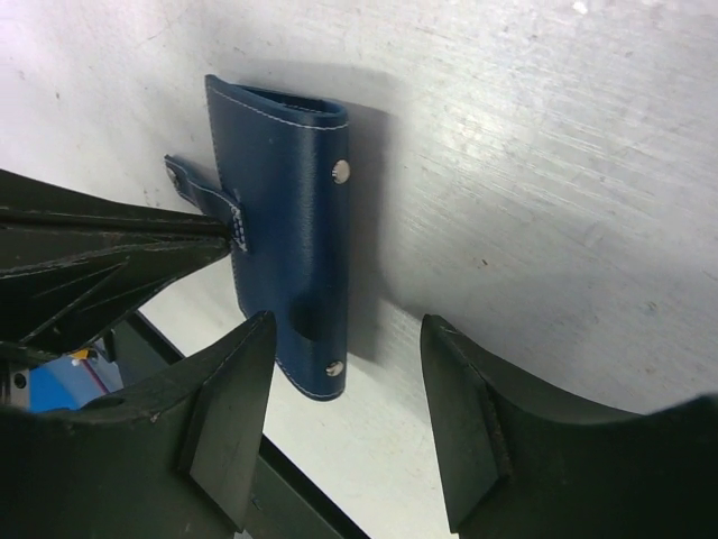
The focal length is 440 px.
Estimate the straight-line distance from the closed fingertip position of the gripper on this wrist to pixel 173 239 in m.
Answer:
0.07

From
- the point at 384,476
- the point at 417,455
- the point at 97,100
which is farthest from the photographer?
the point at 97,100

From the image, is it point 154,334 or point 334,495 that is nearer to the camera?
point 334,495

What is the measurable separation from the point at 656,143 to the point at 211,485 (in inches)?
4.41

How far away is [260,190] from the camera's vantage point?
0.470 ft

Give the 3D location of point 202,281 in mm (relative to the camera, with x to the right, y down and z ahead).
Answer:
(-87, 7, 248)

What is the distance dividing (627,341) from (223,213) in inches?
5.56

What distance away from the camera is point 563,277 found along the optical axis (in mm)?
114

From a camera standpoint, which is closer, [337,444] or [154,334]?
[337,444]

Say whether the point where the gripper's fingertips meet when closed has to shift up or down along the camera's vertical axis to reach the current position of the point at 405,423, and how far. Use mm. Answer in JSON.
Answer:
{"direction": "down", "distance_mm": 46}

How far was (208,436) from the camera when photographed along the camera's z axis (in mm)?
81

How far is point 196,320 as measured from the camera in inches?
10.81

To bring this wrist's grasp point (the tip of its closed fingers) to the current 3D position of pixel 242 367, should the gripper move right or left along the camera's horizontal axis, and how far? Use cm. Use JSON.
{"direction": "left", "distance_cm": 2.4}

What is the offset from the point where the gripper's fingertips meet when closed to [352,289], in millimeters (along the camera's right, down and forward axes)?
(1, -11, 20)

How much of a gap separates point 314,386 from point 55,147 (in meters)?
0.28

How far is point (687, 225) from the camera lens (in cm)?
9.2

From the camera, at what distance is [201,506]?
0.256ft

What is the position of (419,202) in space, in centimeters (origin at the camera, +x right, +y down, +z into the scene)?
(1.9, -2.0, 13.4)

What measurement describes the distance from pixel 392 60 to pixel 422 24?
0.49 inches

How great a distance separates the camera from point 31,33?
259mm

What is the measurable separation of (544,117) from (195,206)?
0.16 meters

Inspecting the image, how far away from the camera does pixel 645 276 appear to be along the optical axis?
0.10 metres

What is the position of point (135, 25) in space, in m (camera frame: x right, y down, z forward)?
(-0.096, -0.105, 0.190)

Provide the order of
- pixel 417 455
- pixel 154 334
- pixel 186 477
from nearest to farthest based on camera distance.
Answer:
1. pixel 186 477
2. pixel 417 455
3. pixel 154 334

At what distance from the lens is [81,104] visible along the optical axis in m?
0.26

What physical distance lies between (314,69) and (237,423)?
0.11 m
